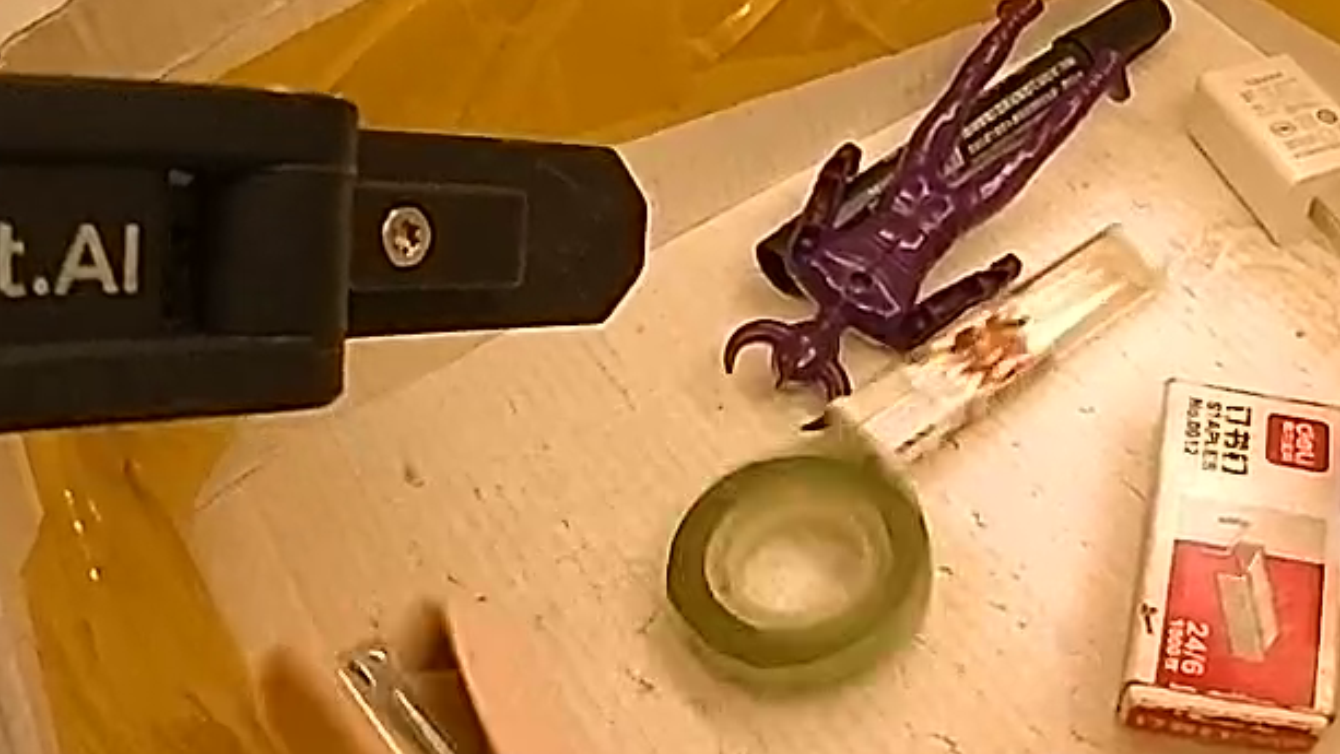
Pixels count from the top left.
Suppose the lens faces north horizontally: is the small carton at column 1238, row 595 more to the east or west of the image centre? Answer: east
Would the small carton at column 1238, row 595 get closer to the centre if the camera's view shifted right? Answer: yes
